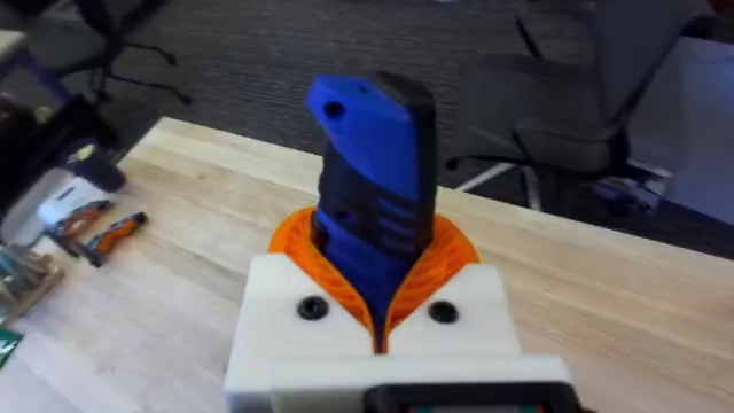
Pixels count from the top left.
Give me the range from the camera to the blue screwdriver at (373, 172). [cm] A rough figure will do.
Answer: 14 centimetres.
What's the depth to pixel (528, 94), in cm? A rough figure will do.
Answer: 136 centimetres.
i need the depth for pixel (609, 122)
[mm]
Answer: 1070 millimetres.
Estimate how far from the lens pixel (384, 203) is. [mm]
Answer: 147 millimetres.
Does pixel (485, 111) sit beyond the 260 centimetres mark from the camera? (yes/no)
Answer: No.
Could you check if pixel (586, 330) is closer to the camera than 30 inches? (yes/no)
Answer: Yes.
